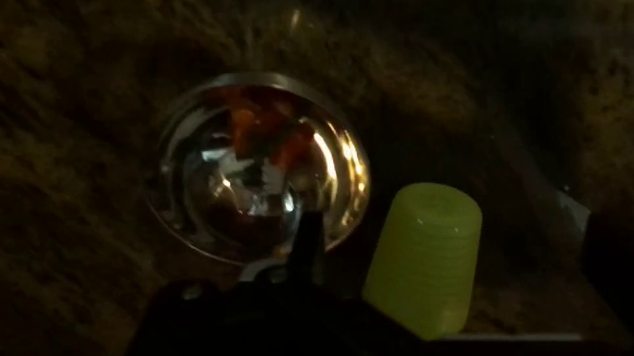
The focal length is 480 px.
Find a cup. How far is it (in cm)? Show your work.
Position in the image: (426, 257)
Endpoints: (377, 245), (474, 273)
Apparent size = √((474 - 377)² + (273 - 245)²) = 101 px
True size ≈ 6.5 cm
Distance = focal length · true size / apparent size = 480 · 6.5 / 101 = 30.9 cm
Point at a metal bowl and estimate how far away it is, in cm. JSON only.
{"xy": [259, 172], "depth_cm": 28.8}
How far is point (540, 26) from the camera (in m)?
0.27
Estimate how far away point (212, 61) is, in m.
0.28
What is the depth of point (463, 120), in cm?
30.5
